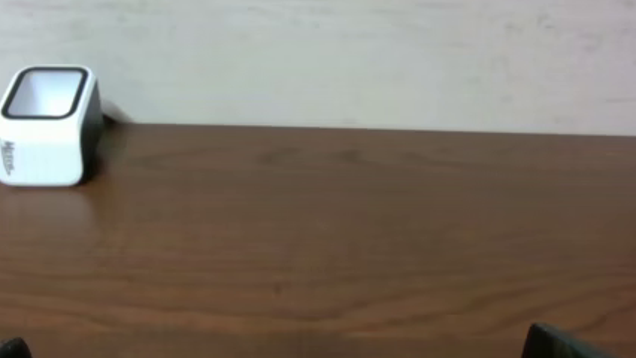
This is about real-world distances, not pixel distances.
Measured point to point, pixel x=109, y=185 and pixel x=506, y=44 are 467mm apart.
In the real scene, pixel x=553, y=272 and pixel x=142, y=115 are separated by 469mm, point to point.
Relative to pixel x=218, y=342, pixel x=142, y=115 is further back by 284mm.
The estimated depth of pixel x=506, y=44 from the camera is 587mm.
